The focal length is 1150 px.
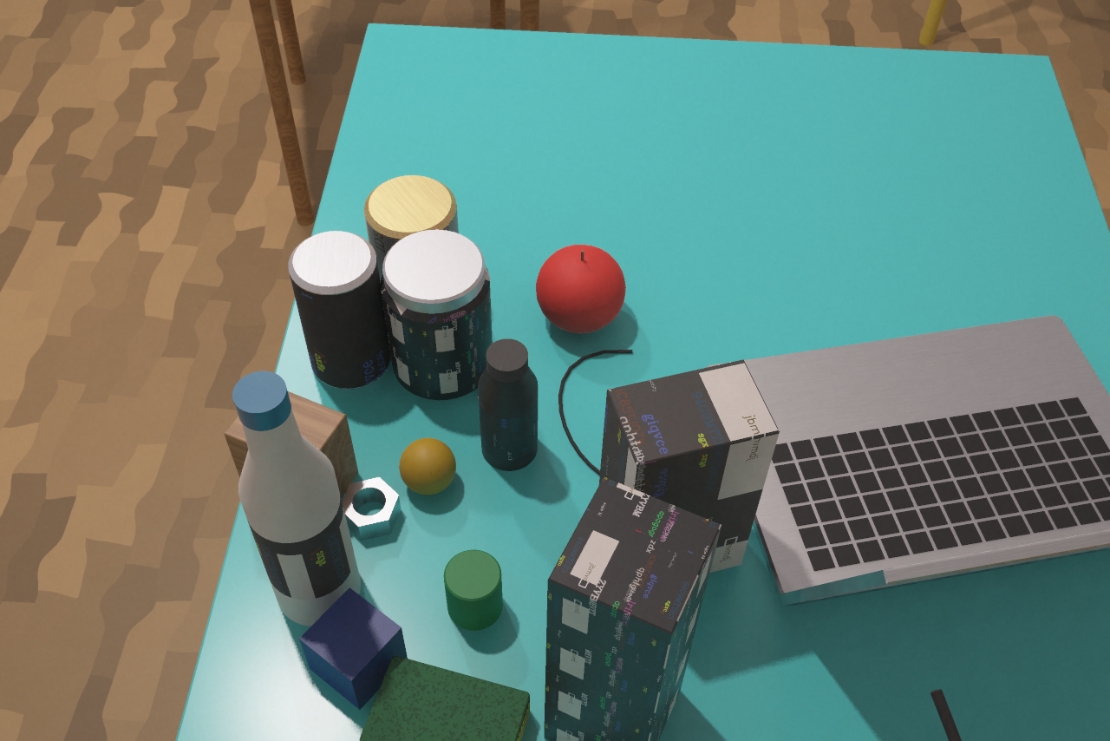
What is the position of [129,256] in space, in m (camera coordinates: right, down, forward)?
(-0.690, -0.185, 1.864)

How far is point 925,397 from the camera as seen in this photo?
3.044 feet

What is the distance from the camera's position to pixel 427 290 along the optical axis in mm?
846

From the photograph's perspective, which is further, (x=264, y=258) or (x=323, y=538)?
(x=264, y=258)

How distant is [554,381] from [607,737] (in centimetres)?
32.4

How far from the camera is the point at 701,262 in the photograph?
1.035 meters

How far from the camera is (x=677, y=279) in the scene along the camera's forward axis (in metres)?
1.021

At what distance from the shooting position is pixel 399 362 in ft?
2.984

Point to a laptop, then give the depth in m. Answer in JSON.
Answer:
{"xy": [931, 458], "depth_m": 0.889}

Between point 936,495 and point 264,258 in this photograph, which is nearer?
point 936,495

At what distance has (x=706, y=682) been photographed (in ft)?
2.579

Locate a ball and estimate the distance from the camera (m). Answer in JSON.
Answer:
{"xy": [427, 466], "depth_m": 0.846}

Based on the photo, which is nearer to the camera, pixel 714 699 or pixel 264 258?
pixel 714 699

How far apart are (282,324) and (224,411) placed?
7.01 inches

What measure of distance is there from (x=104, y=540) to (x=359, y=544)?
0.832 m

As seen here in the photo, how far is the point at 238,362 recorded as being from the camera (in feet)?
5.677

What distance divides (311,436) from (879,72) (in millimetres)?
745

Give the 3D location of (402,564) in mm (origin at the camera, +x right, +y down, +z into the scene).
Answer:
(-111, 142, 839)

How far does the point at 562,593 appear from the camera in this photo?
59.4cm
